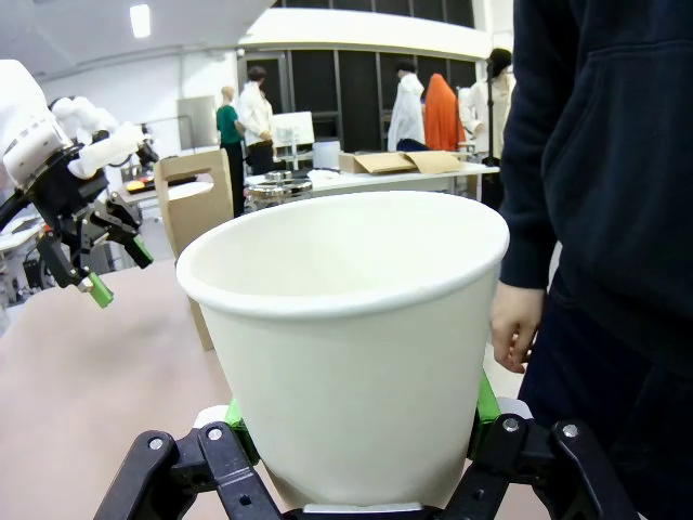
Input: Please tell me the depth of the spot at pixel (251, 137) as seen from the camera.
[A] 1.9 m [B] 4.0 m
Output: B
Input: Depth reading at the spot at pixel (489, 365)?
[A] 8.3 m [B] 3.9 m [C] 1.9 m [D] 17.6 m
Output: C
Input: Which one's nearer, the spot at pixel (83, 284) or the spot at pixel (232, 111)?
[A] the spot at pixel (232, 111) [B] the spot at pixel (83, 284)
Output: B
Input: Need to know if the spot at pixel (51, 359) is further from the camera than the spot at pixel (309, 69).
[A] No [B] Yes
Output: A
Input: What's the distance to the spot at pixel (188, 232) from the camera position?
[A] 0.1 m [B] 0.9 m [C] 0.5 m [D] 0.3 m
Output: C
